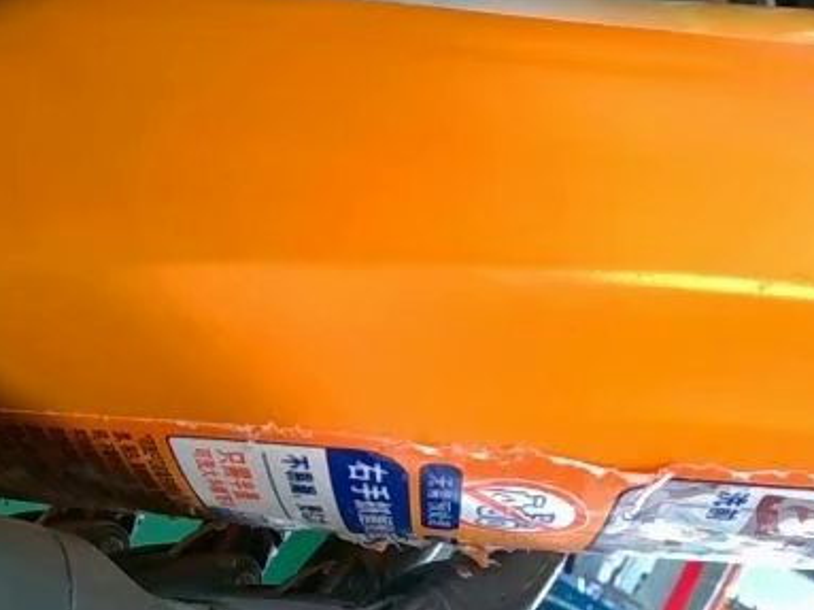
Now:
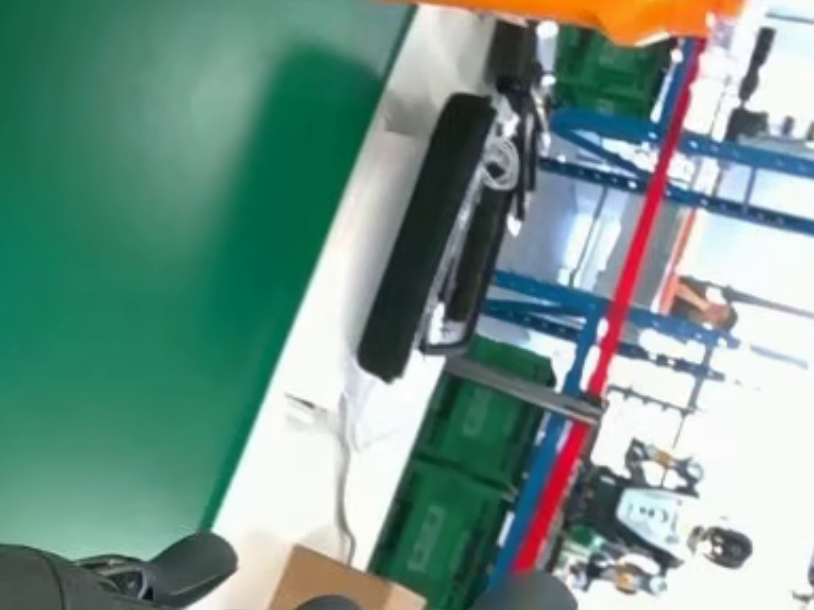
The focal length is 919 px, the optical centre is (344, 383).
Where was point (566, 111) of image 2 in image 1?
hidden
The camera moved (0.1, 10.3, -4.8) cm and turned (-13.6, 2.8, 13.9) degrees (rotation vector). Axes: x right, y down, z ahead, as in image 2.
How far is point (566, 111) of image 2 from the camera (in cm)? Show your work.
In image 1: hidden, so can't triangulate
Estimated depth ~ 290.6 cm
